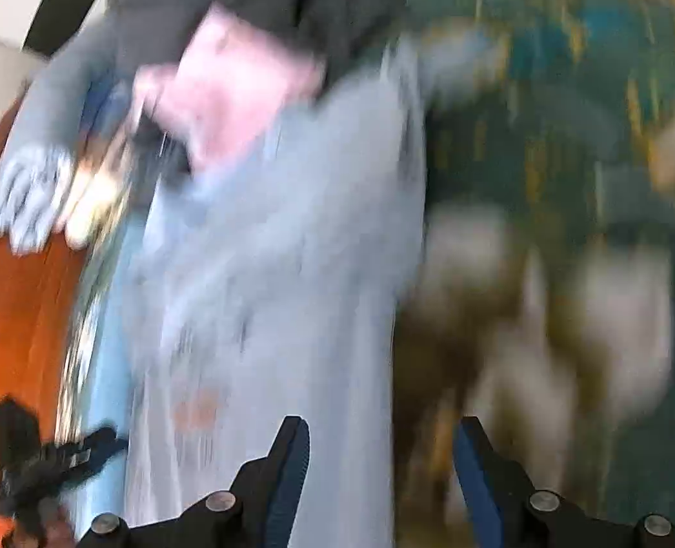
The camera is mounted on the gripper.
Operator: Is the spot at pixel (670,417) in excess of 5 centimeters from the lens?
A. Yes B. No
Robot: A
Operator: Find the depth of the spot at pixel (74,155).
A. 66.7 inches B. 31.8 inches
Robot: B
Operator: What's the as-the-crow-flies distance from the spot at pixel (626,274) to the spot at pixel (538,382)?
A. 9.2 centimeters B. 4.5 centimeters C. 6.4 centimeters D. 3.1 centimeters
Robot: B
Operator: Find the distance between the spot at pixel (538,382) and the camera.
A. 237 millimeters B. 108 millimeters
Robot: B
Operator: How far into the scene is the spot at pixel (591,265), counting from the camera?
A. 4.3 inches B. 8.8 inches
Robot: A
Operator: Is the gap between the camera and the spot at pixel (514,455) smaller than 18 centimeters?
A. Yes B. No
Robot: A
